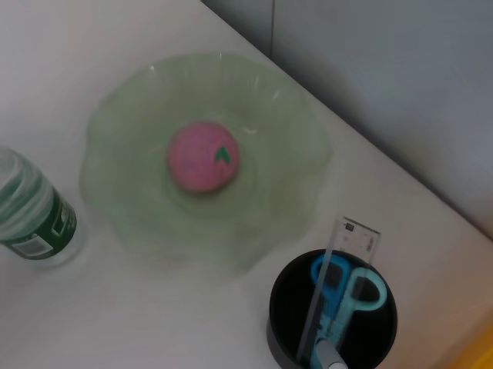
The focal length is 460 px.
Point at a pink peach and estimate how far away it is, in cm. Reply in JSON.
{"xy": [203, 155], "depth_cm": 40.8}
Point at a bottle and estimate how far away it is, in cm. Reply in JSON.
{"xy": [30, 206], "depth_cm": 33.6}
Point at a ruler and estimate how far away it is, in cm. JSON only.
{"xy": [333, 284], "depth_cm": 31.8}
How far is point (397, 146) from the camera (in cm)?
46.9
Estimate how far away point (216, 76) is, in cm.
46.1
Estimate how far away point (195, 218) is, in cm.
43.9
